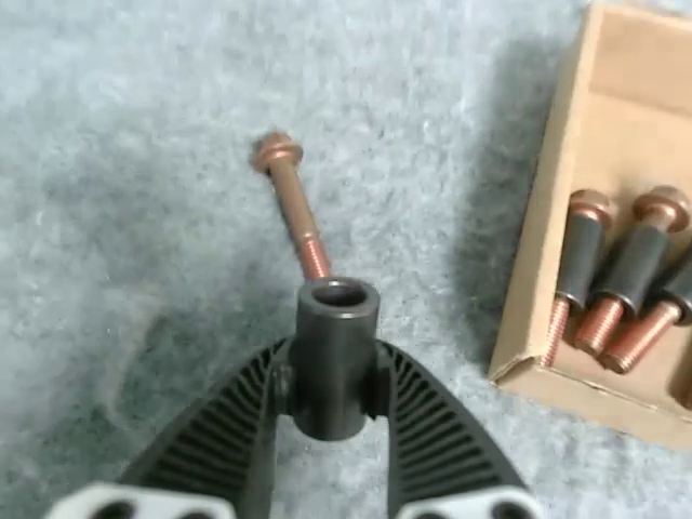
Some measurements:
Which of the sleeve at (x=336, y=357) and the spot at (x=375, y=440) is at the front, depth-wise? I'd say the sleeve at (x=336, y=357).
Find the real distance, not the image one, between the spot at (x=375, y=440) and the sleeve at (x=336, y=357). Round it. It's about 6 cm.
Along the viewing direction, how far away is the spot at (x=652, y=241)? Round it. Roughly 18 cm from the viewpoint.
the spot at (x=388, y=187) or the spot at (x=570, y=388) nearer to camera the spot at (x=570, y=388)
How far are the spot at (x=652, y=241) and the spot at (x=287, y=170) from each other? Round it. 14 cm or so.
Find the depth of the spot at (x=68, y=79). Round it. Looks like 22 cm.
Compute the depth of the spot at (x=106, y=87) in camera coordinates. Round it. The spot at (x=106, y=87) sits about 21 cm away.
